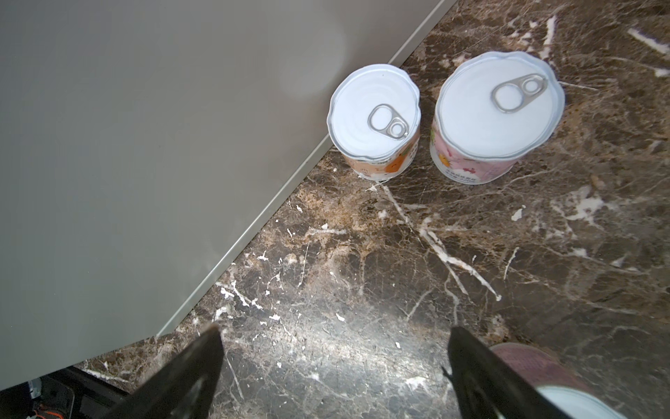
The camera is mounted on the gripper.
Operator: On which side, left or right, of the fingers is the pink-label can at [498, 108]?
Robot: Right.
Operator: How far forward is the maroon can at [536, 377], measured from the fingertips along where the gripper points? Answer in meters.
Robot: Approximately 0.021 m.
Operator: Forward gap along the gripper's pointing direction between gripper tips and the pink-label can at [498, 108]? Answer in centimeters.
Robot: Approximately 10.8 cm.
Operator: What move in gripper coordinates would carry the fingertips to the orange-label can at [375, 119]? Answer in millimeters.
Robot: Right by 35 mm; up by 62 mm; forward by 132 mm.
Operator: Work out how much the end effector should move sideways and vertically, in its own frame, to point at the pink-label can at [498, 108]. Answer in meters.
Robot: Right by 0.113 m; up by 0.072 m.
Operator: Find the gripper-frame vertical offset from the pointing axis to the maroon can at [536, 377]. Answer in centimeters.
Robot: Down by 6.5 cm.
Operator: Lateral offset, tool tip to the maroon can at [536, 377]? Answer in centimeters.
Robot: Right by 12.5 cm.
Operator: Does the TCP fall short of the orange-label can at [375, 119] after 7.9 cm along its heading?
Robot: Yep.
